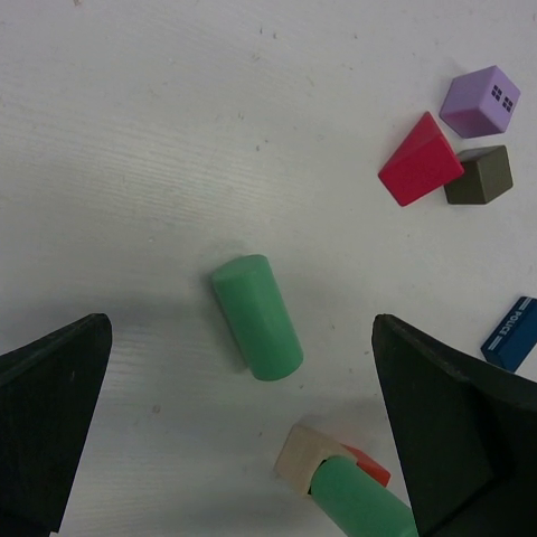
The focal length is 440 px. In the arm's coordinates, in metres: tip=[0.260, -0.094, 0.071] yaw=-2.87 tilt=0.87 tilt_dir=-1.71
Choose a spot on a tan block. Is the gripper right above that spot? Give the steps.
Tan block: pixel (307, 448)
Spot straight below the gripper: (177, 312)
Offset right in the image ~ 0.070 m
Offset up in the image ~ -0.080 m
Image right, in the arm's axes = (cos(yaw), sin(yaw)) = (cos(-2.87), sin(-2.87)) = (-0.963, -0.268)
Image up, in the arm's axes = (-sin(yaw), cos(yaw)) = (0.268, -0.963)
Move = offset right * image right + offset up * image up = 0.070 * (-0.963, -0.268) + (-0.080) * (0.268, -0.963) = (-0.089, 0.058) m
Goal = tip + move = (0.260, -0.094) + (-0.089, 0.058) = (0.171, -0.036) m
Distance to move = sqrt((-0.089)**2 + 0.058**2) = 0.106 m
Lined up (within 0.02 m)? 0.106 >= 0.02, so no
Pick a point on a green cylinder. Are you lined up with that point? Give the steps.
Green cylinder: pixel (247, 291)
Spot straight below the gripper: (177, 312)
Offset right in the image ~ 0.026 m
Offset up in the image ~ 0.011 m
Image right, in the arm's axes = (cos(yaw), sin(yaw)) = (cos(-2.87), sin(-2.87)) = (-0.963, -0.268)
Image up, in the arm's axes = (-sin(yaw), cos(yaw)) = (0.268, -0.963)
Move = offset right * image right + offset up * image up = 0.026 * (-0.963, -0.268) + 0.011 * (0.268, -0.963) = (-0.022, -0.018) m
Goal = tip + move = (0.260, -0.094) + (-0.022, -0.018) = (0.238, -0.112) m
Distance to move = sqrt((-0.022)**2 + (-0.018)**2) = 0.028 m
Lined up (within 0.02 m)? 0.028 >= 0.02, so no
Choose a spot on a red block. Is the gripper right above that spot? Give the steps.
Red block: pixel (424, 165)
Spot straight below the gripper: (177, 312)
Offset right in the image ~ 0.142 m
Offset up in the image ~ 0.081 m
Image right, in the arm's axes = (cos(yaw), sin(yaw)) = (cos(-2.87), sin(-2.87)) = (-0.963, -0.268)
Image up, in the arm's axes = (-sin(yaw), cos(yaw)) = (0.268, -0.963)
Move = offset right * image right + offset up * image up = 0.142 * (-0.963, -0.268) + 0.081 * (0.268, -0.963) = (-0.115, -0.116) m
Goal = tip + move = (0.260, -0.094) + (-0.115, -0.116) = (0.145, -0.210) m
Distance to move = sqrt((-0.115)**2 + (-0.116)**2) = 0.163 m
Lined up (within 0.02 m)? 0.163 >= 0.02, so no
